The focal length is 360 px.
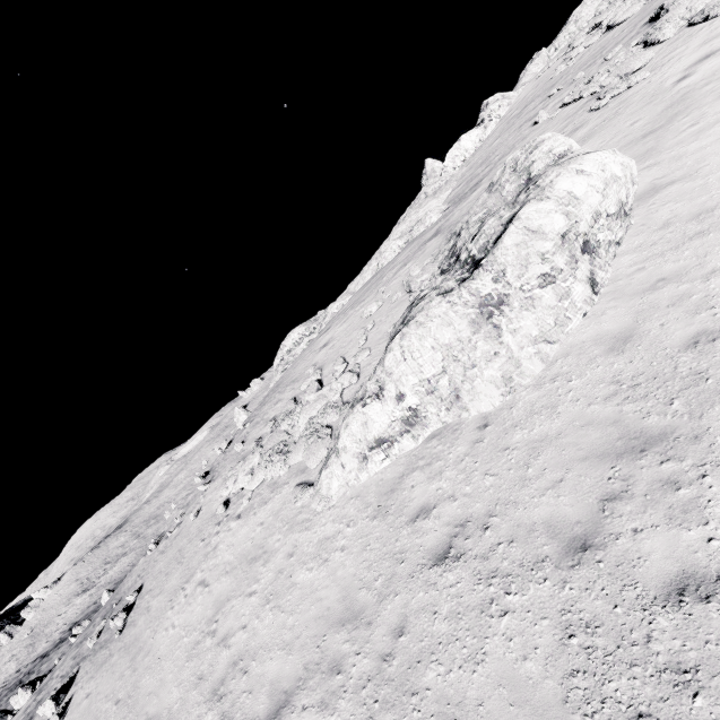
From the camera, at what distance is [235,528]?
12151mm

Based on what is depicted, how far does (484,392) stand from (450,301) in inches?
95.6

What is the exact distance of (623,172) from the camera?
8.29 meters

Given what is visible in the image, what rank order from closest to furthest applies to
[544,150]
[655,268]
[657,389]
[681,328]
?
[657,389], [681,328], [655,268], [544,150]

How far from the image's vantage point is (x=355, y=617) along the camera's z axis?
6.55 metres

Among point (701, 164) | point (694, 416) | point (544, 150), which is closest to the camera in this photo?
point (694, 416)

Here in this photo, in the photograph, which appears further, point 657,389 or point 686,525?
point 657,389

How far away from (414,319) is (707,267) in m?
5.95

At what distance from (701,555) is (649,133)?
13763mm

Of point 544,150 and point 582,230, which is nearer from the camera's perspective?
point 582,230

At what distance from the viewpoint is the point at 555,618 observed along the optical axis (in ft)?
14.9

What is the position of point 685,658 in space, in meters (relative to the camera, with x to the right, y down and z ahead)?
(3.24, 2.97, 3.59)

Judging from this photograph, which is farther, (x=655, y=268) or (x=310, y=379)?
(x=310, y=379)

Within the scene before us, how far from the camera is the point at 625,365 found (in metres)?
6.67

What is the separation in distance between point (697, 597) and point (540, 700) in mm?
2049

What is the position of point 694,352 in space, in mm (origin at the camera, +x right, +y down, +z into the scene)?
(5539, -130, 5987)

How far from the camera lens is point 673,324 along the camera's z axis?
6640 millimetres

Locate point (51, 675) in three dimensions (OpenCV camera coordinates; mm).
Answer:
(-15046, 15369, 17614)

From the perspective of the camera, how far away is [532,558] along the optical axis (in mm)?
5243

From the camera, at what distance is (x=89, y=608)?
49.8m

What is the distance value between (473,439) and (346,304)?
1772 centimetres

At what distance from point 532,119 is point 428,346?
2108 cm

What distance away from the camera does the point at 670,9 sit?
17513mm
